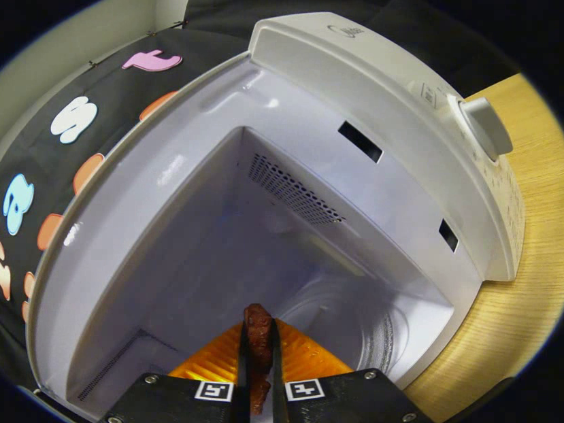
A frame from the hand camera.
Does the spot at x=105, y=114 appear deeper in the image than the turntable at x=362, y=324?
yes
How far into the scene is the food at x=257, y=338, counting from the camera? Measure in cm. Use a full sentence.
The estimated depth of the food at x=257, y=338 from the camera is 10.1 cm.
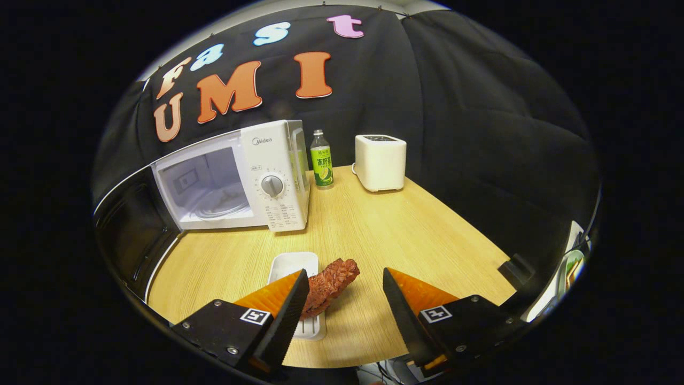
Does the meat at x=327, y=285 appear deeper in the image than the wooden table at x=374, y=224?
no
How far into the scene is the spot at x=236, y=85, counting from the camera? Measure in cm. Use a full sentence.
The estimated depth of the spot at x=236, y=85 from the camera is 52.6 cm.
